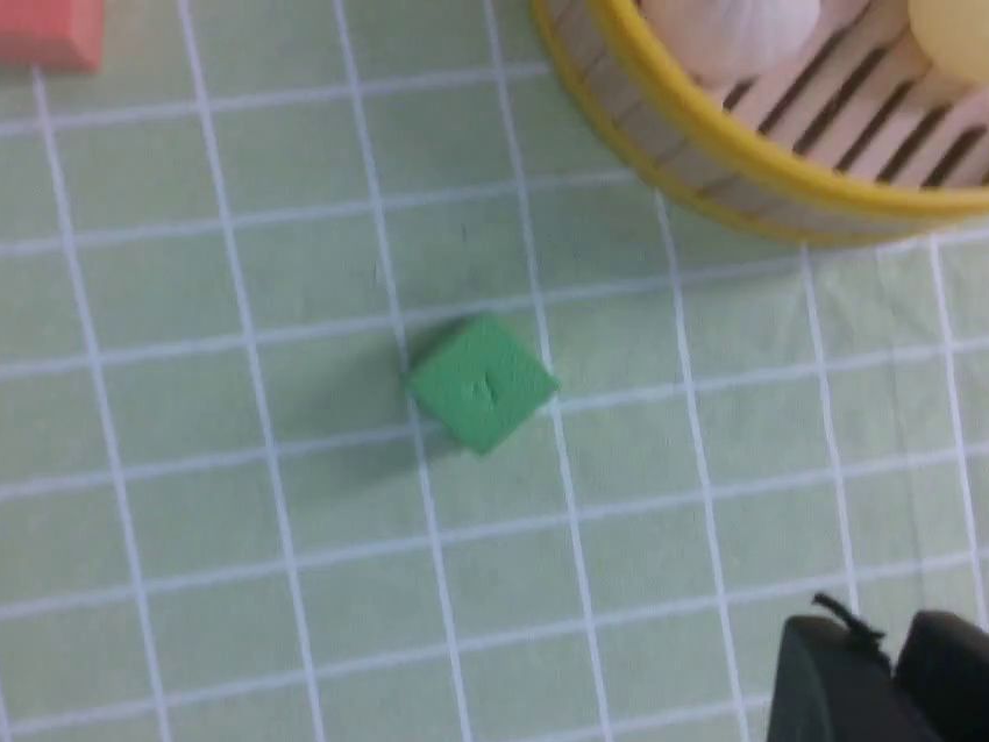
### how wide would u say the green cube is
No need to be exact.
Roughly 0.03 m.

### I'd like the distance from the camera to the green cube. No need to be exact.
It's 0.31 m away.

